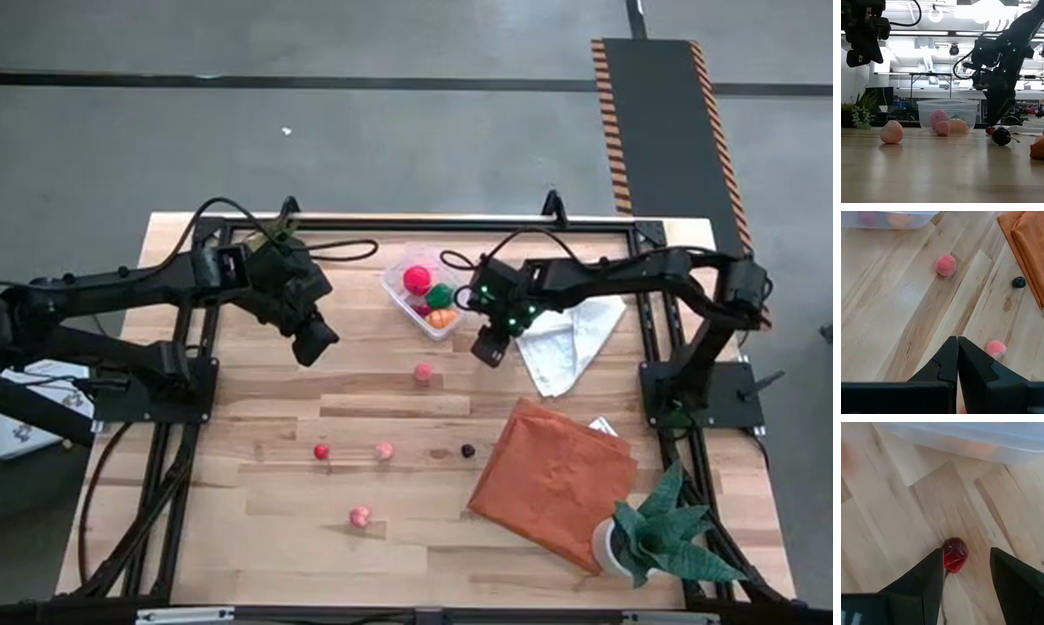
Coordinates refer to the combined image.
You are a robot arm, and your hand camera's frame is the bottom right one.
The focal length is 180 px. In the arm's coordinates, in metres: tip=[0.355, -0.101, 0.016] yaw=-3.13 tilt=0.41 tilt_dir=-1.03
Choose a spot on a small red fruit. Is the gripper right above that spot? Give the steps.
Small red fruit: pixel (955, 554)
Where the gripper would land: (974, 549)
Error right in the picture ≈ -0.012 m
Error up in the picture ≈ -0.003 m
Picture right, in the arm's axes = (cos(yaw), sin(yaw)) = (cos(-3.13), sin(-3.13)) = (-1.000, -0.012)
Picture up, in the arm's axes = (-sin(yaw), cos(yaw)) = (0.012, -1.000)
Move = error right × picture right + error up × picture up = -0.012 × (-1.000, -0.012) + (-0.003) × (0.012, -1.000) = (0.012, 0.003) m
Goal = tip + move = (0.355, -0.101) + (0.012, 0.003) = (0.367, -0.098) m
Length of the move = √(0.012² + 0.003²) = 0.012 m
Lined up (within 0.02 m)? 0.012 < 0.02, so yes
